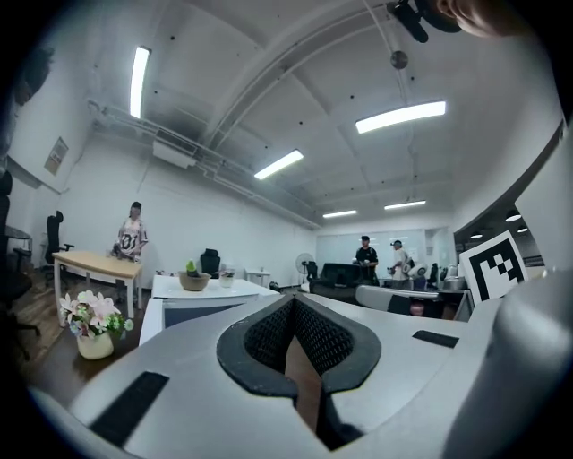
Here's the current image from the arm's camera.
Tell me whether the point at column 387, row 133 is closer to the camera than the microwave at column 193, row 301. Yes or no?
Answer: No
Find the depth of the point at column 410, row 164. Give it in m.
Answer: Close to 2.80m.
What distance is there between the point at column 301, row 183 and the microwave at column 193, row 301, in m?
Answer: Somewhere around 4.64m.
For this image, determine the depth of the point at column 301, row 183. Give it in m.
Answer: About 4.54m from the camera.
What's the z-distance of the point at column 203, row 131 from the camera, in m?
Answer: 2.29m.
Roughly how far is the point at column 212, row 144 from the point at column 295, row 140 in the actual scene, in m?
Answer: They're about 2.01m apart.
